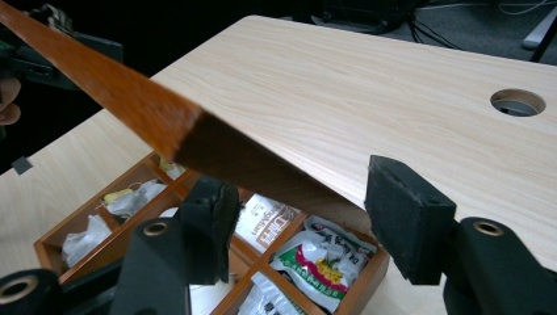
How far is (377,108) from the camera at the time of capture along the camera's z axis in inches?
14.34

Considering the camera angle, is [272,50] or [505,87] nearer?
[505,87]

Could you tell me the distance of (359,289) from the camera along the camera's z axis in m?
0.184

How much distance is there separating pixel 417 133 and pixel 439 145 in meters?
0.027

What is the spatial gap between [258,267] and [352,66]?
1.125 ft

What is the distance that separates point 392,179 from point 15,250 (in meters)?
0.445

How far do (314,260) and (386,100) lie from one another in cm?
24.9

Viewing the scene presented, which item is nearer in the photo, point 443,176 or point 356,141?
point 443,176

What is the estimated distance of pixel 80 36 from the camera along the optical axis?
0.254 m

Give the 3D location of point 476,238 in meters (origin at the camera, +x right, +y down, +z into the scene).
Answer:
(0.043, 0.018, 0.061)

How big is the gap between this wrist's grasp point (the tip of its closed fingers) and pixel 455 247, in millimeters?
58

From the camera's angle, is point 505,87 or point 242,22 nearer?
point 505,87

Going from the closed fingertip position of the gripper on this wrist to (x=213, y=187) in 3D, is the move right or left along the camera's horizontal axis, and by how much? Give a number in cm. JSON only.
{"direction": "left", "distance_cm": 2.6}

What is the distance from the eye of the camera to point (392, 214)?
0.266 ft

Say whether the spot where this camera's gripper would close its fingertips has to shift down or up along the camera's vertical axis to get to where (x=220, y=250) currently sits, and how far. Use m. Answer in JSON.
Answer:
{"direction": "down", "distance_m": 0.018}

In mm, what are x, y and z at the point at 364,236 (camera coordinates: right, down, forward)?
(62, 57, 205)

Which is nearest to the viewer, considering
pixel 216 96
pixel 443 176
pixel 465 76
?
pixel 443 176

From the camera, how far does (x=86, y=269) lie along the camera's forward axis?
9.59 inches

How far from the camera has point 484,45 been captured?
1.391 metres

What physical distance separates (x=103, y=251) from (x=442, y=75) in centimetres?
43.9

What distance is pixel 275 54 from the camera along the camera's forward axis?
0.508m

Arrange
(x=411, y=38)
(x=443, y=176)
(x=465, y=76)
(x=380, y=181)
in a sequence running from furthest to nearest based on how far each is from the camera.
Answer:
(x=411, y=38) > (x=465, y=76) > (x=443, y=176) > (x=380, y=181)

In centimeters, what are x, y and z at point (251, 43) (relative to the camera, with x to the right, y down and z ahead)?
(-5.2, -22.1, 55.6)

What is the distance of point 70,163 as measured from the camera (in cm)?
42.8

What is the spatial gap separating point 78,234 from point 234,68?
344 mm

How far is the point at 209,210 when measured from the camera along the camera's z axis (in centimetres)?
6.9

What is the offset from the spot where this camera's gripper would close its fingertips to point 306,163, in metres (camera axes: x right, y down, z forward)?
(0.024, 0.001, 0.216)
